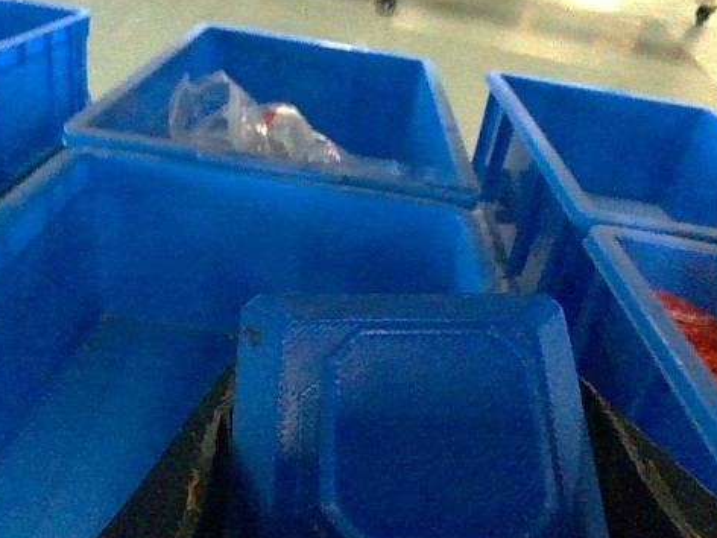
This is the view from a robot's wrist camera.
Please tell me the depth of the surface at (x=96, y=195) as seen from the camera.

The camera is 47.8 cm from the surface at (x=96, y=195).

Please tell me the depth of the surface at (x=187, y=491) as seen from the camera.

The camera is 6.6 cm from the surface at (x=187, y=491).

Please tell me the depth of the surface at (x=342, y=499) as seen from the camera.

The camera is 7.2 cm from the surface at (x=342, y=499).

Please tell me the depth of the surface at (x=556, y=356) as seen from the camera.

The camera is 8.2 cm from the surface at (x=556, y=356).

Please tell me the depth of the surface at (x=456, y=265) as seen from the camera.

The camera is 45.7 cm from the surface at (x=456, y=265).

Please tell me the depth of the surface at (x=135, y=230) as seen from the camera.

The camera is 49.7 cm from the surface at (x=135, y=230).

